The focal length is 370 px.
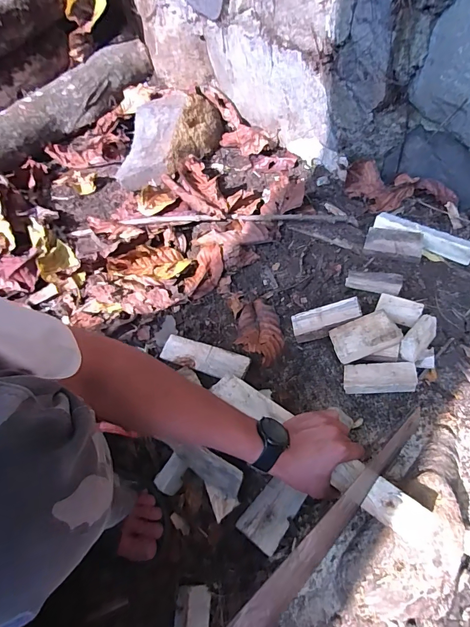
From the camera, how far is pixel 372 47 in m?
0.62

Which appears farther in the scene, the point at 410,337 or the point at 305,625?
the point at 410,337

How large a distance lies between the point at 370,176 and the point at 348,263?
0.636 feet

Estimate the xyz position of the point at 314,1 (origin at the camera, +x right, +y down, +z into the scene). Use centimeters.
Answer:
(15.1, -56.4, 69.2)

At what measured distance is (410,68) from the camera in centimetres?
62.8

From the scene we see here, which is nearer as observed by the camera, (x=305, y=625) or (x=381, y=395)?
(x=305, y=625)

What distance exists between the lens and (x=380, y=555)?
396mm

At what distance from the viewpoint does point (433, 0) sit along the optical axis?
21.66 inches

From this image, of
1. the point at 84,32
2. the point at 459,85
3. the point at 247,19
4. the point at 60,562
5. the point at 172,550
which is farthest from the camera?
the point at 84,32

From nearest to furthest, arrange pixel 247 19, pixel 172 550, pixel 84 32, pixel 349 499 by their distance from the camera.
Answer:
pixel 349 499, pixel 172 550, pixel 247 19, pixel 84 32

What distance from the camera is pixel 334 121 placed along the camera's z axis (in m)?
0.78

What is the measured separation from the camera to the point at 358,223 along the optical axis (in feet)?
2.38

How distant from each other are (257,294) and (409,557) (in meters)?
0.48

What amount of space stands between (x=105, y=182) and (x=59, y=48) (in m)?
0.44

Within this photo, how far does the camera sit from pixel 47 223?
0.88 m

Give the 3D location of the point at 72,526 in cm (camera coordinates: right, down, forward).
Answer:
(-7.9, 10.7, 19.1)

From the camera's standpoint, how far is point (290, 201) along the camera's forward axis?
0.77 metres

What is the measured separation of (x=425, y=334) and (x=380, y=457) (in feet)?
0.71

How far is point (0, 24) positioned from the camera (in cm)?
100.5

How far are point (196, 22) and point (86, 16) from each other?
0.35 meters

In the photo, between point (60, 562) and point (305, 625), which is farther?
point (305, 625)

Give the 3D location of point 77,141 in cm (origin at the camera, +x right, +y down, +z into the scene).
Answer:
(-40.5, -45.2, 107.6)

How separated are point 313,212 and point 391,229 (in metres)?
0.17
